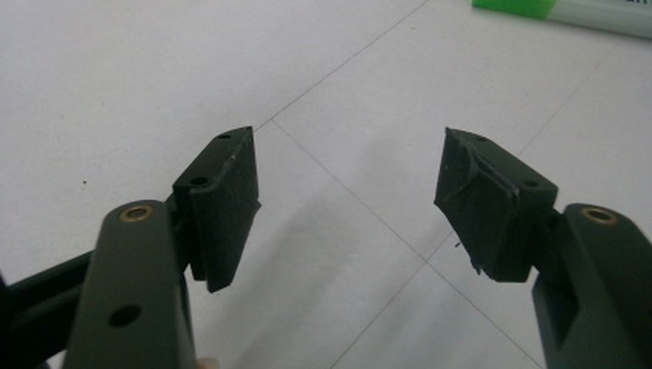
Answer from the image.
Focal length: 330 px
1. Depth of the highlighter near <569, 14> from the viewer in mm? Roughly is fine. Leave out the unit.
176
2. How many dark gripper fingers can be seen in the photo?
Two
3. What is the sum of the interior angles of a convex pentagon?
The interior angles of a convex pentagon add up to 540 degrees.
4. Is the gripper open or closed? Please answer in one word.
Open
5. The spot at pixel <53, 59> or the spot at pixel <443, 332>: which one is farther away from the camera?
spot at pixel <53, 59>
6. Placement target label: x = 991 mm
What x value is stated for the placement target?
991 mm
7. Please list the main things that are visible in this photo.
Gripper fingers, a marker, a lined white surface
